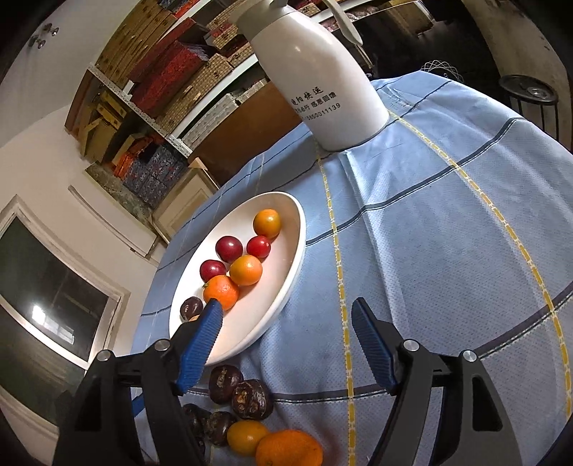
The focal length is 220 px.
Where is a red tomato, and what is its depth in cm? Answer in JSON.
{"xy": [257, 246], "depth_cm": 26.5}
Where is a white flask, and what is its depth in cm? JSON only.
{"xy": [313, 70], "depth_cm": 23.4}
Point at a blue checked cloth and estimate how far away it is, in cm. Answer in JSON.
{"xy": [452, 211], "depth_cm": 15.1}
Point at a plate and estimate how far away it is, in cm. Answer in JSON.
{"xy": [259, 304], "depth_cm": 23.5}
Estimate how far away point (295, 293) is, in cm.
22.2
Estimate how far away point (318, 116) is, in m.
0.291
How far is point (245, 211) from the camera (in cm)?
35.4
